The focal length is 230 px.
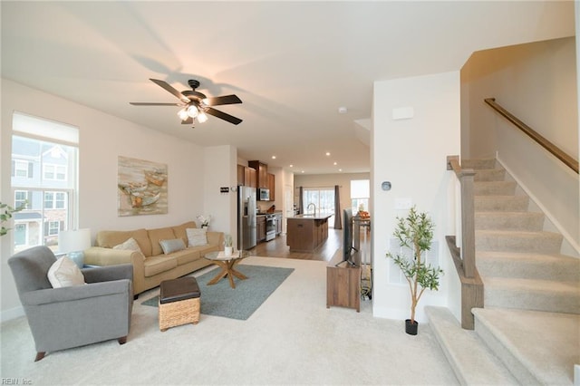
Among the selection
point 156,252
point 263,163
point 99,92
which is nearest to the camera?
point 99,92

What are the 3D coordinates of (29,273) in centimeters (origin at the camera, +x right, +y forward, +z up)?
(-223, 199, -69)

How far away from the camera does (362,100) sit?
3.26 m

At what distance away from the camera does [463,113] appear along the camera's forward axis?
426 cm

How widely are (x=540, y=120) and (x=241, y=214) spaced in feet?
18.8

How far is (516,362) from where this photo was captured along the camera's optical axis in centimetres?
157

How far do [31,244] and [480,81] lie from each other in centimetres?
696

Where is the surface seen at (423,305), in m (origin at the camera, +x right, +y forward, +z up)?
(1.50, 2.61, -1.27)

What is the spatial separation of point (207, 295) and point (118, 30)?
3.17 metres

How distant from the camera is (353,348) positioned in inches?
85.0

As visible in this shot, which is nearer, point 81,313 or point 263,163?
point 81,313

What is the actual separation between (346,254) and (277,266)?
2.21m

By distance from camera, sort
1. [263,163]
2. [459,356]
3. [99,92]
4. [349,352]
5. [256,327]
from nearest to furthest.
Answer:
1. [459,356]
2. [349,352]
3. [256,327]
4. [99,92]
5. [263,163]

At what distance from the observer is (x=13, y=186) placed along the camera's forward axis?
9.00 ft

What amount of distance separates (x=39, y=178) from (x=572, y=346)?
5.47m

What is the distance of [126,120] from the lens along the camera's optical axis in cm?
399

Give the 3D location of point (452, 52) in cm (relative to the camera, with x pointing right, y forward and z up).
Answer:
(154, 221, 134)

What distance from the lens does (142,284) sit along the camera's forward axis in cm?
325

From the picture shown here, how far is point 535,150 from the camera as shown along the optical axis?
9.28ft

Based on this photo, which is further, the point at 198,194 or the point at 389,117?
the point at 198,194

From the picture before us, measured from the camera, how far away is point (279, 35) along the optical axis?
1.98 meters

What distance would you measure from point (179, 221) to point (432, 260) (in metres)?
4.77

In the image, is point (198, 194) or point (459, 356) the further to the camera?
point (198, 194)
